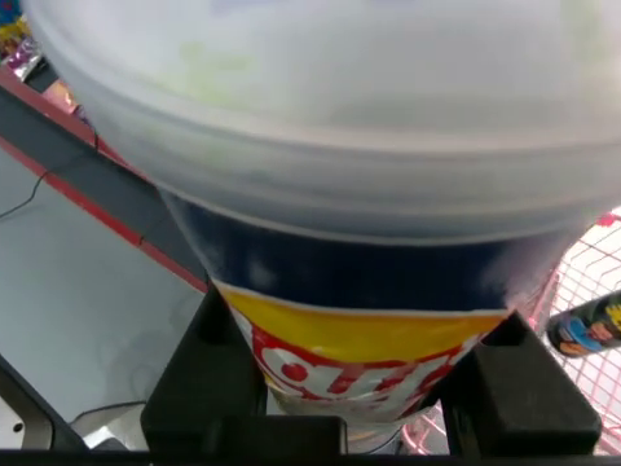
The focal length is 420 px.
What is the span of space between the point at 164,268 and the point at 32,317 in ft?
1.335

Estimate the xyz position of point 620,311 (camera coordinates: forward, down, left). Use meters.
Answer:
(0.488, 0.090, -0.357)

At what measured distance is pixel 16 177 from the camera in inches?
57.72

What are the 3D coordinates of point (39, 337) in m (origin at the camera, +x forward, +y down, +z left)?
(1.230, 0.303, 0.788)

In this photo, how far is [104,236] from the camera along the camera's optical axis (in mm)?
1366

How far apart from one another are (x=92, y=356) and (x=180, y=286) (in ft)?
0.998

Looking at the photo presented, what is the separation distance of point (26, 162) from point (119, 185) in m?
0.393

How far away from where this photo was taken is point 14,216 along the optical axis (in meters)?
1.417

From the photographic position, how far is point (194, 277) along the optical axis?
1.210 meters

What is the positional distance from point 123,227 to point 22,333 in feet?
1.361

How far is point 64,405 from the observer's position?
1136mm

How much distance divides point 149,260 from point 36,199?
0.488m

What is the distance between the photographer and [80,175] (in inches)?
54.70

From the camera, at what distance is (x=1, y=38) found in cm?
107.7

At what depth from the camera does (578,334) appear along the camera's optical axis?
1.805 ft

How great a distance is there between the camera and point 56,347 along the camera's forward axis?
1.214 meters

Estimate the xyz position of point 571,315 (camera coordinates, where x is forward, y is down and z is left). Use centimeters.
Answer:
(56.4, 11.0, -34.7)
